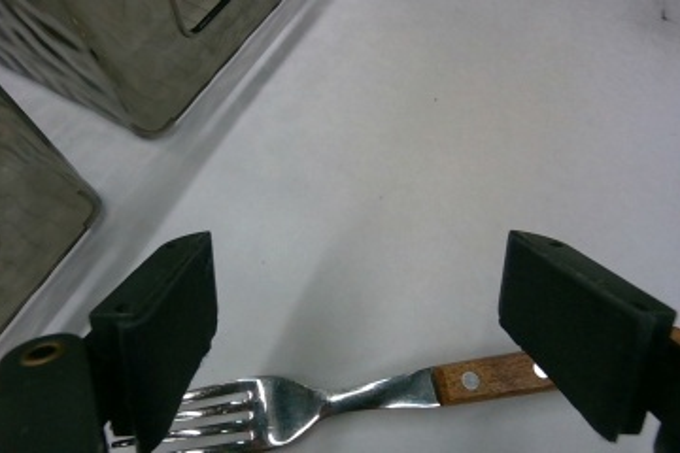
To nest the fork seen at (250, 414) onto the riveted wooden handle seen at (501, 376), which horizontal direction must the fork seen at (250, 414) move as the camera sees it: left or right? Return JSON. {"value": "right"}
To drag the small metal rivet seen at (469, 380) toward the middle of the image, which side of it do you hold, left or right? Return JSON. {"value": "left"}
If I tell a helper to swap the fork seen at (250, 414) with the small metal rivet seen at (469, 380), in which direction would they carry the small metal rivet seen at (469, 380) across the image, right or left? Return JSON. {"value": "left"}
